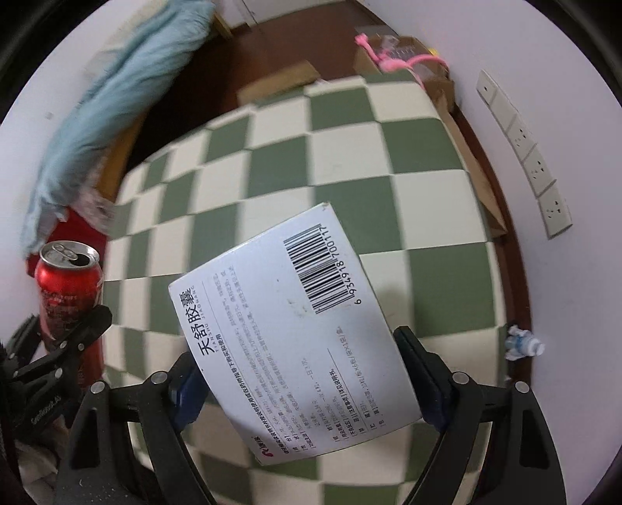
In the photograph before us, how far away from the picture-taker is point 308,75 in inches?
23.55

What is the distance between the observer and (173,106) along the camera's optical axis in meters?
1.194

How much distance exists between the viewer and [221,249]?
0.824 ft

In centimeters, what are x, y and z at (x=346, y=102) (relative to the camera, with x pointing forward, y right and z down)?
(24.7, 4.6, -20.2)

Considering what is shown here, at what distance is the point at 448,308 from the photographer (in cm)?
17.5

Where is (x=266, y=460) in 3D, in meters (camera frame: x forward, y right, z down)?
(0.073, -0.017, 0.079)

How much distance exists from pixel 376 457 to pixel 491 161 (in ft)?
2.423

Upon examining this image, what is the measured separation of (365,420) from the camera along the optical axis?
71 mm

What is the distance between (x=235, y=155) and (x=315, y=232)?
0.845 feet

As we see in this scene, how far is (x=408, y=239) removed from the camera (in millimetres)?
197

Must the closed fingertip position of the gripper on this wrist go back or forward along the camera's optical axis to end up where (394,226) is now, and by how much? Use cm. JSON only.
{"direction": "forward", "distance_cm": 7.3}

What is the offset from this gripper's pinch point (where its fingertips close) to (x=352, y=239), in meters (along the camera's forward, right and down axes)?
(0.083, 0.037, -0.059)

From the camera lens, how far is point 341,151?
9.22 inches

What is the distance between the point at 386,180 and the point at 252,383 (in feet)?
0.679

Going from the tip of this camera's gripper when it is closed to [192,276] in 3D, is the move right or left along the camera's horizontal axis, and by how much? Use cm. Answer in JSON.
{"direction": "left", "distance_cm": 4.5}

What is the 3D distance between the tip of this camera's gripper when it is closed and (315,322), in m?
0.056

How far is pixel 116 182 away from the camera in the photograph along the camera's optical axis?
2.066ft

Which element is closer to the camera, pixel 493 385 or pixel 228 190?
pixel 493 385

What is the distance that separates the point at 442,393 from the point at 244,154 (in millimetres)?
306

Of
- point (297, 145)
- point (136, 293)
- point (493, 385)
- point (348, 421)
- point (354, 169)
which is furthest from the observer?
point (136, 293)

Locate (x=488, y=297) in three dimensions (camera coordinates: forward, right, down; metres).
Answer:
(0.164, 0.154, 0.028)

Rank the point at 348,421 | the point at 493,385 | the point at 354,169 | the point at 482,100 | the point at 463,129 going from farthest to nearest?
the point at 463,129
the point at 482,100
the point at 354,169
the point at 493,385
the point at 348,421

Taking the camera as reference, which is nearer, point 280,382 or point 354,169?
point 280,382

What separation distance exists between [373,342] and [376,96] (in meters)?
0.292

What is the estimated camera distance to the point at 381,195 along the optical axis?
21.2cm

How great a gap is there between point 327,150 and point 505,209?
22.54 inches

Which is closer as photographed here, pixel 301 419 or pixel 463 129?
pixel 301 419
